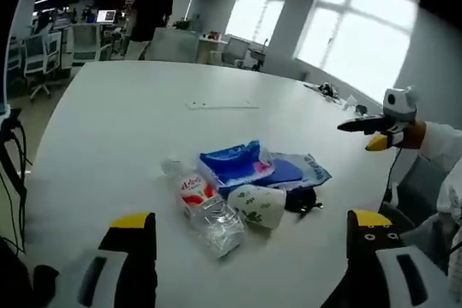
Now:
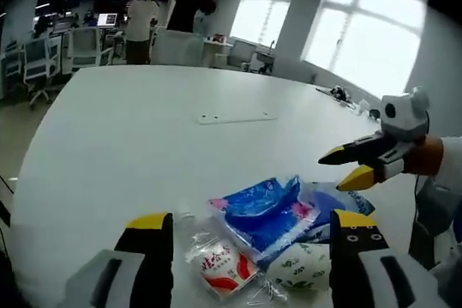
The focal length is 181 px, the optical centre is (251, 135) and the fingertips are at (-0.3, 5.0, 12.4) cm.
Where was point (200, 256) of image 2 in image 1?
[180, 181]
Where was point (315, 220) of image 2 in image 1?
[270, 174]
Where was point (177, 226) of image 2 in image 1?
[167, 170]
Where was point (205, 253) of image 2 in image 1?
[184, 179]
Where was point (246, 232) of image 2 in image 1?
[216, 173]
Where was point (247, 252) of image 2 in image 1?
[213, 183]
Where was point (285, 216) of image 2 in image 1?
[248, 168]
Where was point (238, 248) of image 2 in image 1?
[208, 181]
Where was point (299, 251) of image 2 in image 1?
[251, 188]
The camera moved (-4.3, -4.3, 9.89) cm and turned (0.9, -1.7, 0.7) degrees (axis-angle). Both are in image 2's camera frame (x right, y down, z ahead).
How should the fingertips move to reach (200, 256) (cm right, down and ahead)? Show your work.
Same point in image 1: (180, 181)
Lens distortion: too large to triangulate
Depth by eye ≈ 13.6 cm
Right of the camera ≈ -4.8 cm
Down from the camera ≈ 11.3 cm
From the fingertips = (right, down, depth) - fingertips = (-4.8, 11.3, 13.6) - (-0.3, 5.0, 12.4) = (-4.5, 6.3, 1.2) cm
Between the fingers? no
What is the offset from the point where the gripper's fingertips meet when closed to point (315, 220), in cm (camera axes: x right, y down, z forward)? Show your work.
Same point in image 1: (270, 174)
Lens distortion: too large to triangulate
Depth by eye ≈ 22.0 cm
Right of the camera ≈ 8.8 cm
Down from the camera ≈ 11.8 cm
From the fingertips = (right, down, depth) - fingertips = (8.8, 11.8, 22.0) - (-0.3, 5.0, 12.4) = (9.1, 6.8, 9.6) cm
Between the fingers? no
